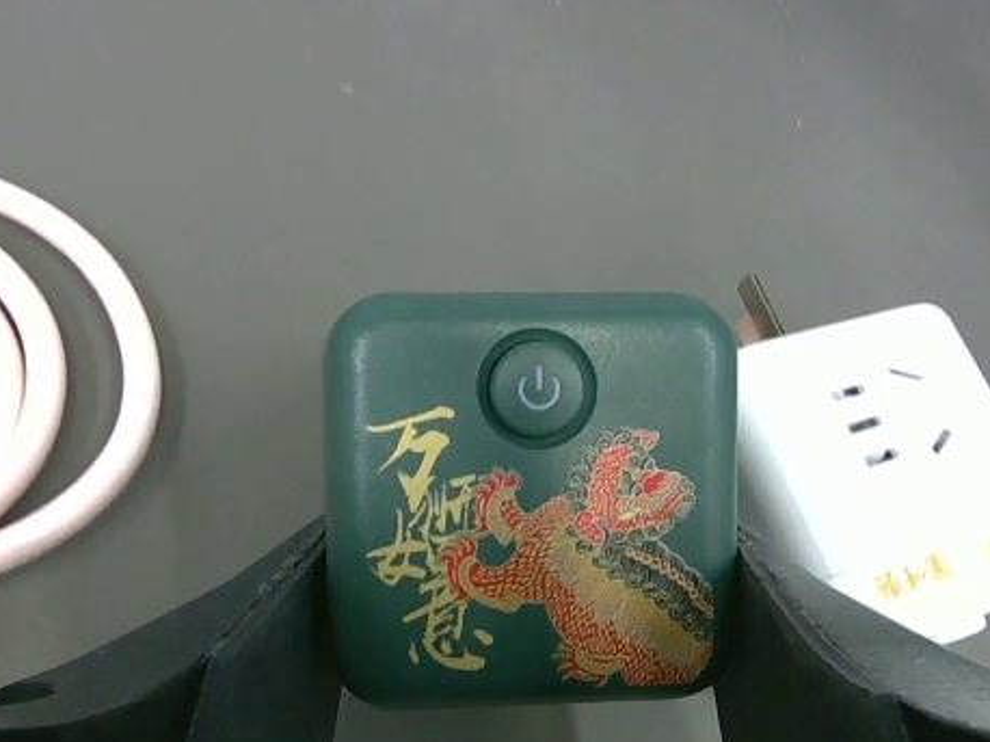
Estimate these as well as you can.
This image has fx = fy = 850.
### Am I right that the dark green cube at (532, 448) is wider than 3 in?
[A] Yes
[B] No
[B] No

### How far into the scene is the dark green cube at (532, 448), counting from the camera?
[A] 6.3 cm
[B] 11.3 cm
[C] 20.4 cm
[B] 11.3 cm

